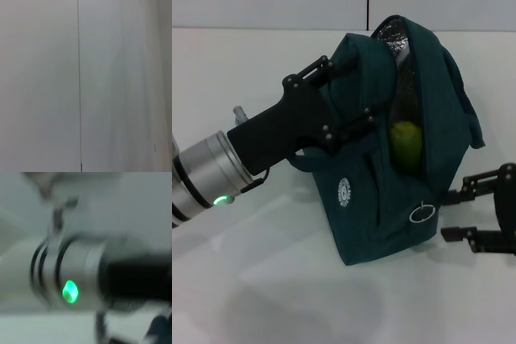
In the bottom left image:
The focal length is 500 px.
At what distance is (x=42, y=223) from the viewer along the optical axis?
1307 mm

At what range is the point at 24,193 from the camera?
50.56 inches

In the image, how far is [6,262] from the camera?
0.393 m

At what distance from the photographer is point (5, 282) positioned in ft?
1.289

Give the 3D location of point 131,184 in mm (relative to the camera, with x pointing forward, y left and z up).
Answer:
(1294, -112, 182)

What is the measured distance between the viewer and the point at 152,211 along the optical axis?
4.320 feet

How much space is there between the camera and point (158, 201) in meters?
1.310

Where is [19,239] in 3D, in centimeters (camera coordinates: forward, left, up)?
(40.9, 5.5, 1.5)

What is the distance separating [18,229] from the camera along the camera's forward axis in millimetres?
420

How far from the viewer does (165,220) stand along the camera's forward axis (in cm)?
132.4

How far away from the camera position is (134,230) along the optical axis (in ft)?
4.352

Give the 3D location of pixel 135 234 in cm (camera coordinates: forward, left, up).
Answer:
(132.8, -12.7, 6.1)
